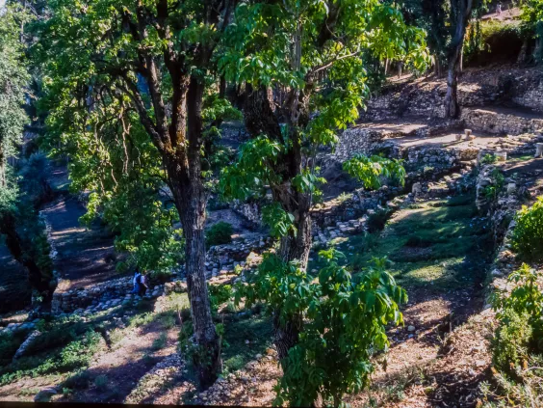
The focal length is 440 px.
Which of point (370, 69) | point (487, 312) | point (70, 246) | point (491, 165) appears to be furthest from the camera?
point (370, 69)

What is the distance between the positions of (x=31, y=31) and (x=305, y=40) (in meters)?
5.14

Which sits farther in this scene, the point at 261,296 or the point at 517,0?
the point at 517,0

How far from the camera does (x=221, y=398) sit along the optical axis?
5.54 meters

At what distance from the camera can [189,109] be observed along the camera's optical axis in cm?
665

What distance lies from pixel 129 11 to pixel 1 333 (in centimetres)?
969

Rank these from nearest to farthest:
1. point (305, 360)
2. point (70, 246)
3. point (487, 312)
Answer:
point (305, 360) → point (487, 312) → point (70, 246)

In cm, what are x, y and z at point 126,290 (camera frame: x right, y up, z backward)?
(-430, -258, -1336)

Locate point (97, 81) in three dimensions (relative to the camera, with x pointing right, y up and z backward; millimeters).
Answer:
(-2652, 1869, -6882)

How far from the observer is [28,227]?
15688 millimetres

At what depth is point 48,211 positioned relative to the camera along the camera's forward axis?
24.5m

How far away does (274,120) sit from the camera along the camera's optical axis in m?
4.11

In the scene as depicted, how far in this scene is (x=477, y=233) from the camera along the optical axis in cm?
987

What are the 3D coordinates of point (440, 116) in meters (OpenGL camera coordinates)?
(8.36, 4.33, -21.74)

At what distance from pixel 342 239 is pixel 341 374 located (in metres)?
9.39

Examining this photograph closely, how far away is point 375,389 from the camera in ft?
14.8

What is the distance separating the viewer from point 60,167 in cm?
3296

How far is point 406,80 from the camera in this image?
25.4m

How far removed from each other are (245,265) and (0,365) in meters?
6.12

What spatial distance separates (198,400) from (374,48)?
4864 millimetres

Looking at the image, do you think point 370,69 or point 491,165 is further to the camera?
point 370,69

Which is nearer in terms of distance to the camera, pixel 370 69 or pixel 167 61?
pixel 167 61

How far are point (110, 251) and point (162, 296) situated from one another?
6.31 metres
